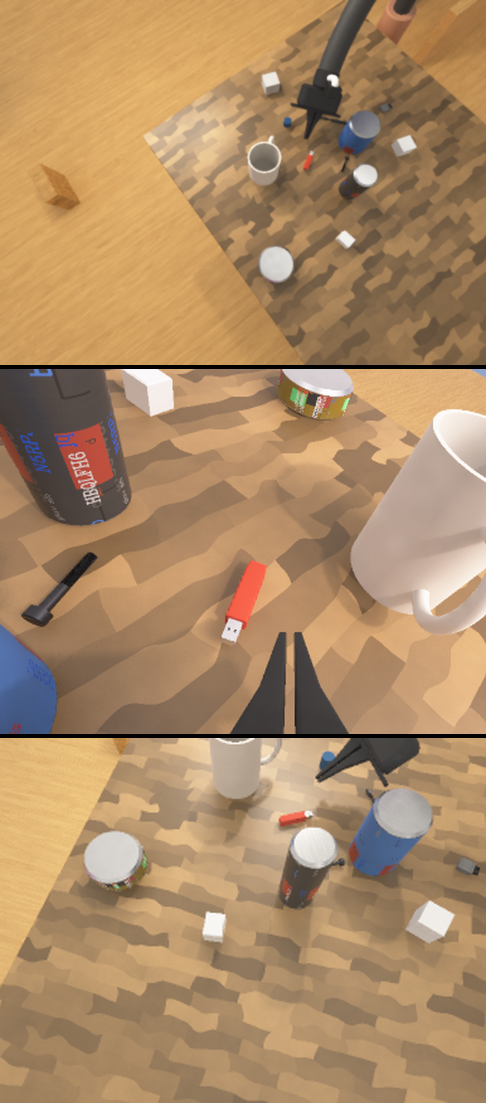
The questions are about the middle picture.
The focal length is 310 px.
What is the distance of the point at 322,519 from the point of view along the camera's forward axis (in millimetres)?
245

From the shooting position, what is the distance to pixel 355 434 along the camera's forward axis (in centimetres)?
33.2

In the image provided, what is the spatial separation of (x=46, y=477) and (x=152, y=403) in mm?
144

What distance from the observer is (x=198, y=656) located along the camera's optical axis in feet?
0.57

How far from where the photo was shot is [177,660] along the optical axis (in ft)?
0.56

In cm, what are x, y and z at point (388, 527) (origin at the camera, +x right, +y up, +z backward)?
(8.9, 1.4, -17.3)

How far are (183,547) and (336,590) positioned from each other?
108 mm

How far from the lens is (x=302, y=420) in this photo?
0.33 metres

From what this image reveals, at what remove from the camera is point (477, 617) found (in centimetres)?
12.4

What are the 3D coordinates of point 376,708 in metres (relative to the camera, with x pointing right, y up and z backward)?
(0.075, -0.087, -0.162)

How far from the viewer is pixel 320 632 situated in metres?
0.19

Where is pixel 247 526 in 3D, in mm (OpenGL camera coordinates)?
(6, 19, -232)

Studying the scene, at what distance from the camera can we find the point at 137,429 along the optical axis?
0.925 ft

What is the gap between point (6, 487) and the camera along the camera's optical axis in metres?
0.23
